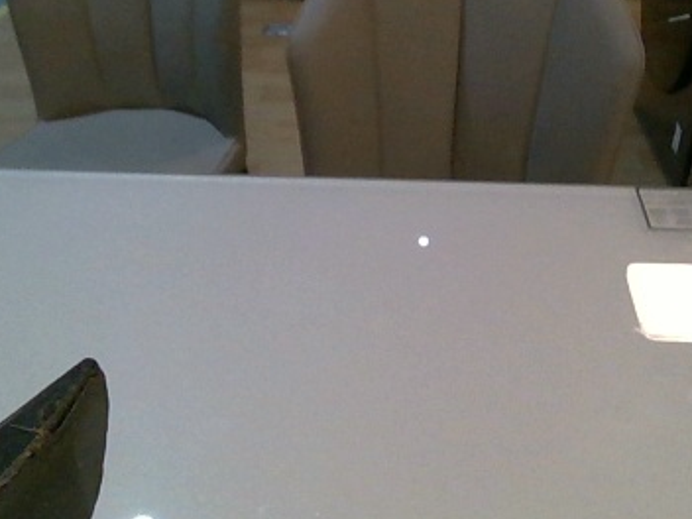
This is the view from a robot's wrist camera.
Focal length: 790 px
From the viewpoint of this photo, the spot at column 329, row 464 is fifty-three centimetres away.
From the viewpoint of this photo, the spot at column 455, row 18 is one hundred one centimetres away.
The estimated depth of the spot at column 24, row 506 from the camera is eight centimetres.
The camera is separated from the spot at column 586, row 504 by fifty centimetres.
